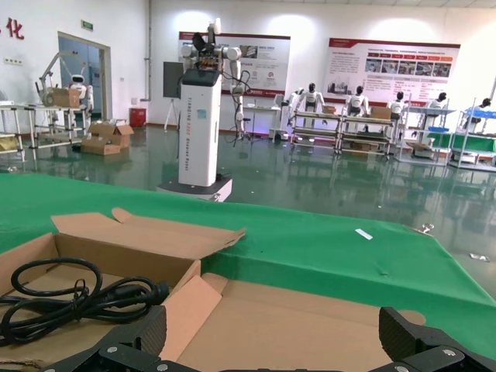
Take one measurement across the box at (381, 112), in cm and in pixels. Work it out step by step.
Physical size ≈ 35.5 cm
Edge pixels: (371, 111), (390, 114)
Size in pixels = sqrt((390 - 371)^2 + (114 - 111)^2) = 19 px
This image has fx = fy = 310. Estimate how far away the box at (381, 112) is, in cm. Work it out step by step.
Distance from the camera = focal length * physical size / size in pixels = 310 * 35.5 / 19 = 579.2 cm
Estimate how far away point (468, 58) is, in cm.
581.2
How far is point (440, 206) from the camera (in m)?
3.486
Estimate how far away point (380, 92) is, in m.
6.211
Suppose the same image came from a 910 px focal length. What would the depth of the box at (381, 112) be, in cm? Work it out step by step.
Distance from the camera = focal length * physical size / size in pixels = 910 * 35.5 / 19 = 1700.3 cm
